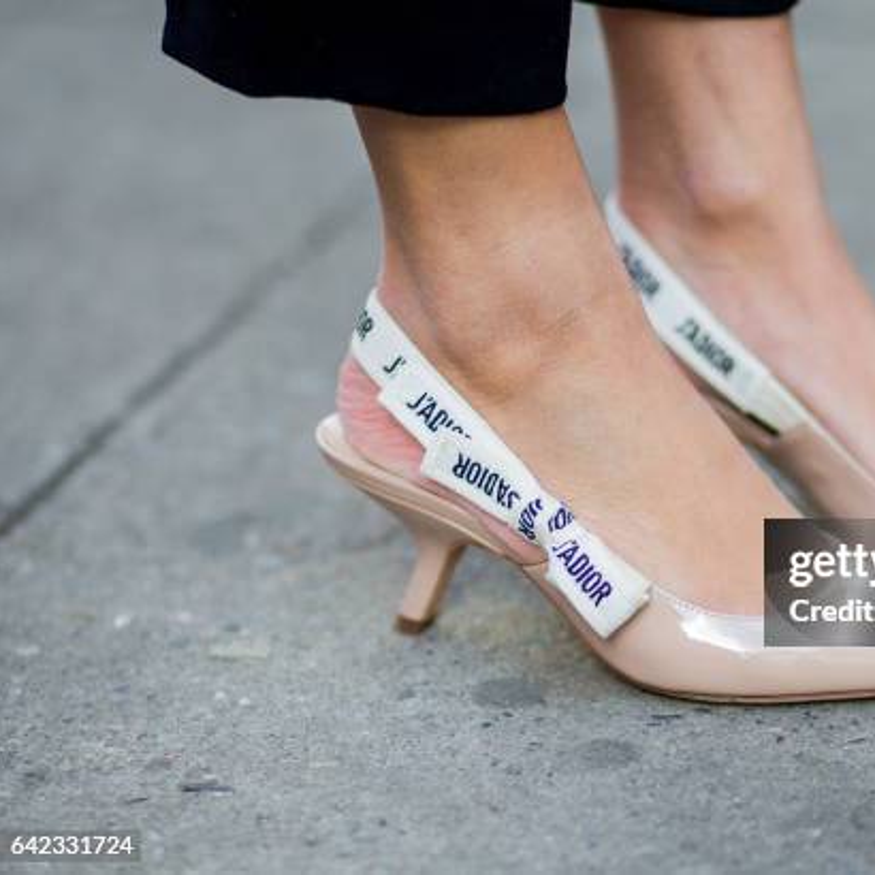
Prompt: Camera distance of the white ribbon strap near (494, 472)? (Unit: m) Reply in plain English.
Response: The white ribbon strap near (494, 472) lies at roughly 0.784 metres from the camera.

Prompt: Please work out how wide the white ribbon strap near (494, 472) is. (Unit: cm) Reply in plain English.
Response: To grasp the white ribbon strap near (494, 472), the gripper must open about 2.2 centimetres.

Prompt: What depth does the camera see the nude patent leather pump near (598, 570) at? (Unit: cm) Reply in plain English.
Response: The distance between the lens and the nude patent leather pump near (598, 570) is 77.3 centimetres.

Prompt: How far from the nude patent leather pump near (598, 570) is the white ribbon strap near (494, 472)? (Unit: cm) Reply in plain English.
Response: The Euclidean distance from the white ribbon strap near (494, 472) to the nude patent leather pump near (598, 570) measures 4.9 centimetres.

